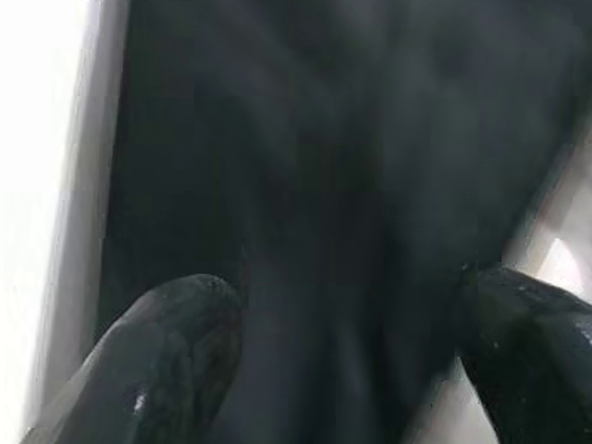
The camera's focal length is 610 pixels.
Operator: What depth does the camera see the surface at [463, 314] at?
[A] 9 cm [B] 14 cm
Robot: A
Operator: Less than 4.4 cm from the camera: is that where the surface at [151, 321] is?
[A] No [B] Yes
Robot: A
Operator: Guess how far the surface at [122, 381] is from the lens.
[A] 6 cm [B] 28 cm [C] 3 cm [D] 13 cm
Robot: A
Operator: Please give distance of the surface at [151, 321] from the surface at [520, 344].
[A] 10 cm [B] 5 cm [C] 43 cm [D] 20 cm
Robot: B
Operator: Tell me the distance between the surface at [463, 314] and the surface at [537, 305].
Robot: 2 cm
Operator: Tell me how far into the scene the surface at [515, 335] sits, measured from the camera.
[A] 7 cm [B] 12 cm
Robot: A
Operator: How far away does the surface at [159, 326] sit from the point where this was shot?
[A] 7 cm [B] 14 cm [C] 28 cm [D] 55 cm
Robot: A
